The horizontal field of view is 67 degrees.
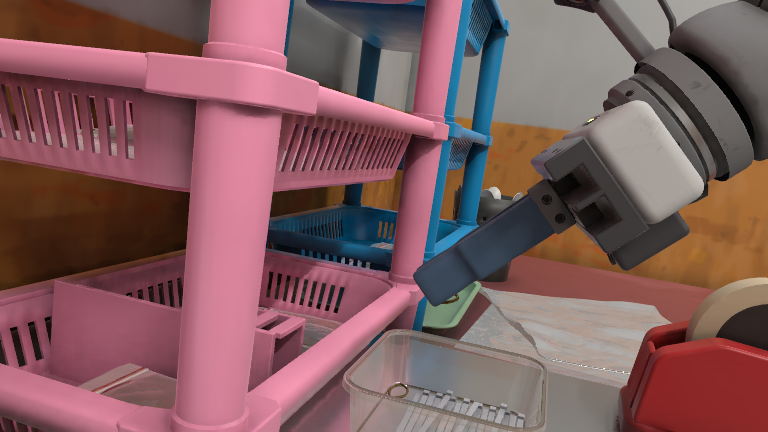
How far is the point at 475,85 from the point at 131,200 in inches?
37.63

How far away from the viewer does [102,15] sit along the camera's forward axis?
47.0 cm

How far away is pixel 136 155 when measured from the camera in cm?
26.0

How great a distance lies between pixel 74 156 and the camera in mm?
272

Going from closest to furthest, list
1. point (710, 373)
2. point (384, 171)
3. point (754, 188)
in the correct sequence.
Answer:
point (710, 373) → point (384, 171) → point (754, 188)

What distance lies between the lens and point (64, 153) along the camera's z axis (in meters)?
0.274

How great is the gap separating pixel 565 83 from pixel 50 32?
1.080m

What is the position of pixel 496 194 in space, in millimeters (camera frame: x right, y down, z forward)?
(209, -40, 1076)

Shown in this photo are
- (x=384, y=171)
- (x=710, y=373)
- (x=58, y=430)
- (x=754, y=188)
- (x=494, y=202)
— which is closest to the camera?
(x=58, y=430)

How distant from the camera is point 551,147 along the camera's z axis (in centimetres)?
32.0

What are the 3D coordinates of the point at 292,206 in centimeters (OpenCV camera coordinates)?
(-13.9, -1.4, 87.5)

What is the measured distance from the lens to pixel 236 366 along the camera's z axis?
0.782 ft

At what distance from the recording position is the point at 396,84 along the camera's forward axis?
128.7cm

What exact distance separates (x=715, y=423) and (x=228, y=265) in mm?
351

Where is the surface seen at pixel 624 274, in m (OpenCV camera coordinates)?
(0.519, 0.126, 1.246)

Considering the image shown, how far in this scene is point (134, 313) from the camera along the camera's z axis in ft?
1.207

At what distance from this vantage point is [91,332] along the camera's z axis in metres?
0.379

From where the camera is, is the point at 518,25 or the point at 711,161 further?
the point at 518,25

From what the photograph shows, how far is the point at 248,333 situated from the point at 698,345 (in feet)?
1.044

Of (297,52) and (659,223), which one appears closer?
(659,223)

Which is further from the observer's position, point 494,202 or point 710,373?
point 494,202

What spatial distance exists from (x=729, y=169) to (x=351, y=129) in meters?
0.211

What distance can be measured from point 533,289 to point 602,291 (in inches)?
5.98
